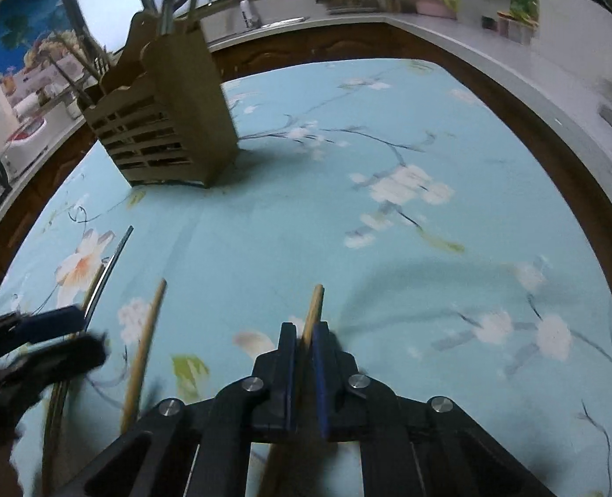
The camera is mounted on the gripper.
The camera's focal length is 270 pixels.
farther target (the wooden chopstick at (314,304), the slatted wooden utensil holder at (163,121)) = The slatted wooden utensil holder.
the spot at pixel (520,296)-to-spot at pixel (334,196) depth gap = 0.072 m.
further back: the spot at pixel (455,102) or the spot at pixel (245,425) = The spot at pixel (455,102).
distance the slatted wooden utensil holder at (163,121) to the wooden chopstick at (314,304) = 0.182 m.
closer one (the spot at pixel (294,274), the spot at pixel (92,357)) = The spot at pixel (92,357).
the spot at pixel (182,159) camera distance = 0.211 m.
